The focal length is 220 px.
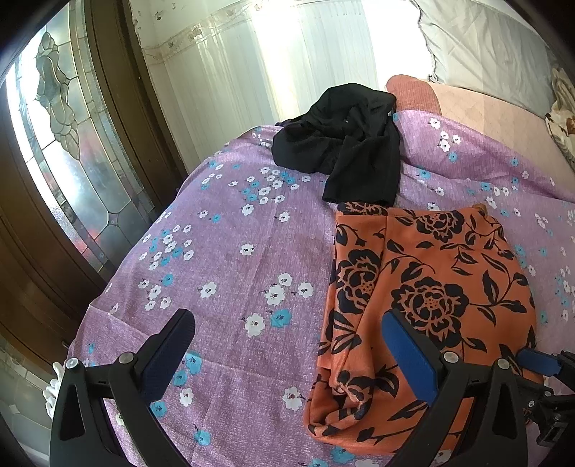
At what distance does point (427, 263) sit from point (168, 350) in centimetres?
21.5

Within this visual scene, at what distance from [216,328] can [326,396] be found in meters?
0.144

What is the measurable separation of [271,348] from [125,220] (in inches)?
29.91

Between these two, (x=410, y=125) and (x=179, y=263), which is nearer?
(x=179, y=263)

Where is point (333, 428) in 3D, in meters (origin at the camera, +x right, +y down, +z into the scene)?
(0.029, 0.110, 0.098)

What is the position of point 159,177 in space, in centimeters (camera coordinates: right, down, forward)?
(-52.6, -28.5, 77.1)

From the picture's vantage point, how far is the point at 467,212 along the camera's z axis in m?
0.209

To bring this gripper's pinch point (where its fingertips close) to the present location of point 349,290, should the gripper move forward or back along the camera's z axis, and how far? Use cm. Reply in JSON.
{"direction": "forward", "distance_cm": 3.9}

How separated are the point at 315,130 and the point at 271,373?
388 millimetres

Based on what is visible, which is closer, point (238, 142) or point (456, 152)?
point (456, 152)

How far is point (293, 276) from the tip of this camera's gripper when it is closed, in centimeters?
13.1

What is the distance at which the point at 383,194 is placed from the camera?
324 millimetres

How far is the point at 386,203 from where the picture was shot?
31.2 centimetres

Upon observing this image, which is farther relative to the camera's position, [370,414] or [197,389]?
[197,389]

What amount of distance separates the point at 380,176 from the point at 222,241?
287 mm

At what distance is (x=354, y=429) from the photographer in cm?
10.2

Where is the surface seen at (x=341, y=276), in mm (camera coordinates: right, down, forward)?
(46, 25, 180)

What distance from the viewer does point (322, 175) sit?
0.401 metres

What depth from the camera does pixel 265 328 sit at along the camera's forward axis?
0.219 metres

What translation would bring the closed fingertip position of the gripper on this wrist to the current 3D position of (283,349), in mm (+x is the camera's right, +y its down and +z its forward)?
(-3, 65, 67)

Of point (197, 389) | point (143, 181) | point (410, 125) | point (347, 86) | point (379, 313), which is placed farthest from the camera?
point (143, 181)

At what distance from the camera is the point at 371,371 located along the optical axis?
4.80 inches

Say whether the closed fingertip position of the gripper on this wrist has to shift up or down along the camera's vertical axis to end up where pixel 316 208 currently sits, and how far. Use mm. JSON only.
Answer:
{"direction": "up", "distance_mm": 96}

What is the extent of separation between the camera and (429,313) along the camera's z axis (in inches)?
5.73

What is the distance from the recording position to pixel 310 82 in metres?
0.588

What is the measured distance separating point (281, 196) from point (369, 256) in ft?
0.756

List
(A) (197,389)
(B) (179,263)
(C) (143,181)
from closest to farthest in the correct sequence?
(A) (197,389)
(B) (179,263)
(C) (143,181)
